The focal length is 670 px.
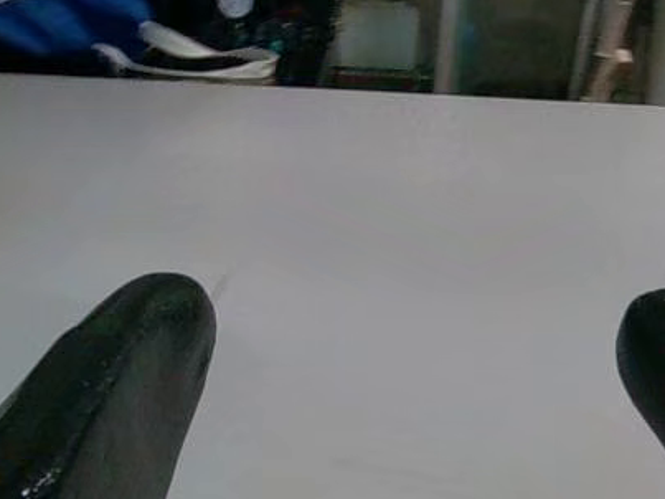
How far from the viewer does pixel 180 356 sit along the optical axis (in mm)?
93

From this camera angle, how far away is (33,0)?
0.753m

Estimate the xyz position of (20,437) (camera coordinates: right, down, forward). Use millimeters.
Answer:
(-29, 17, 63)

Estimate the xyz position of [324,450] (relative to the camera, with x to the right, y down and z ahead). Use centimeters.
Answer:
(-0.2, 6.0, 19.9)

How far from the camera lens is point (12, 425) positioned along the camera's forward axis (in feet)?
0.211

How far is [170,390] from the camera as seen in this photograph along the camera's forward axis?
8.9 cm

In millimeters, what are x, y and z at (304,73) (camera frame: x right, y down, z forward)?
(-36, -231, 890)

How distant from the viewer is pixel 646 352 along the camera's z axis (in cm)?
9.5

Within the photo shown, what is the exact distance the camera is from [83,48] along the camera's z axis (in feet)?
2.532

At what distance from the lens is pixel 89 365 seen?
72 millimetres

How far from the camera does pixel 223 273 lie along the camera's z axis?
1.007 ft

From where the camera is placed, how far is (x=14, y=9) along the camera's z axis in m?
0.745
